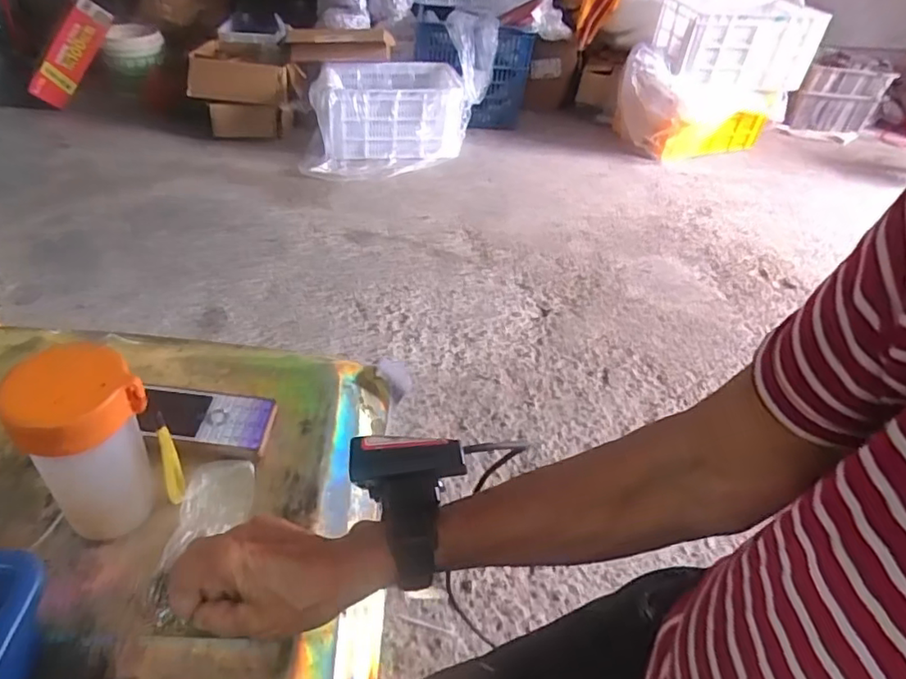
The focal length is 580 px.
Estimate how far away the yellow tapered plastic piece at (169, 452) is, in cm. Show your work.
Edge pixels: (161, 413), (176, 504)
Real size across the view ≈ 6.4 cm
Apparent size = √((176 - 161)² + (504 - 413)²) = 92 px
Depth = focal length · real size / apparent size = 580 · 6.4 / 92 = 40.3 cm
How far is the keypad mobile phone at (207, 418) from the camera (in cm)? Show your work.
Edge pixels: (139, 415), (270, 431)
Real size across the view ≈ 10.8 cm
Apparent size = √((270 - 139)² + (431 - 415)²) = 132 px
Depth = focal length · real size / apparent size = 580 · 10.8 / 132 = 47.5 cm
